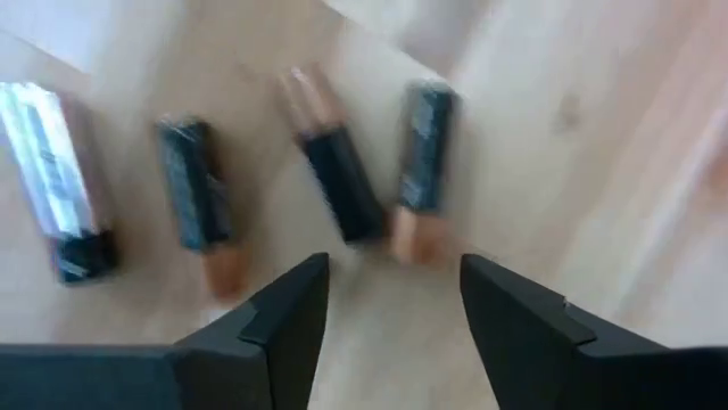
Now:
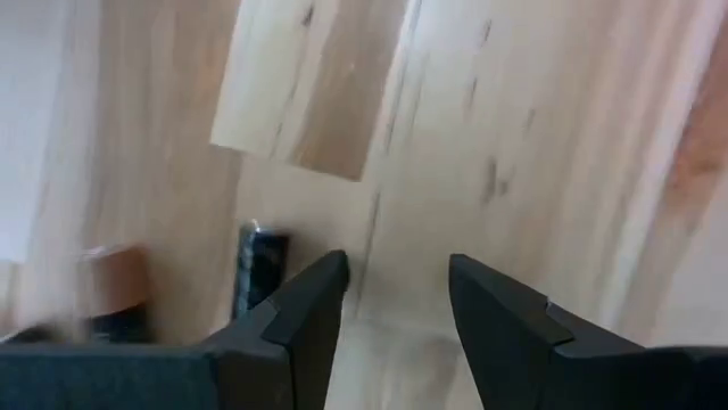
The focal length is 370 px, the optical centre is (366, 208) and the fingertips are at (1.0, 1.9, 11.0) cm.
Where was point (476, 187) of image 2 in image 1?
[553, 115]
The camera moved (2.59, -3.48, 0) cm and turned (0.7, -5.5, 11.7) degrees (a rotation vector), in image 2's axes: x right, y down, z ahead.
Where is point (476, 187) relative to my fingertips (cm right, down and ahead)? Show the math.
Match in image 1: (553, 115)
Lens distortion: small
Without the rotation = (553, 115) rotated by (-0.7, 5.5, -11.7) degrees = (575, 74)
Parallax in y = 74 - 187 = -113 px
Pixels from centre = 74 - 208 = -134 px
Depth = (focal length · move down - pixels from centre · move ahead) / parallax = (370 · (-3.48) - (-134) · 0) / (-113) = (-1287.6 - 0) / (-113) = -1287.6 / (-113) = 11.4 cm
Right of the camera = (x - centre x) · depth / focal length = (476 - 366) · 11.4 / 370 = 3.4 cm
Down from the camera = (y - centre y) · depth / focal length = (187 - 208) · 11.4 / 370 = -0.6 cm
From the fingertips = (right, down, depth) - fingertips = (3.4, -0.6, 11.4) - (1.0, 1.9, 11.0) = (2.4, -2.5, 0.4) cm
Is that point where the fingertips would close? no
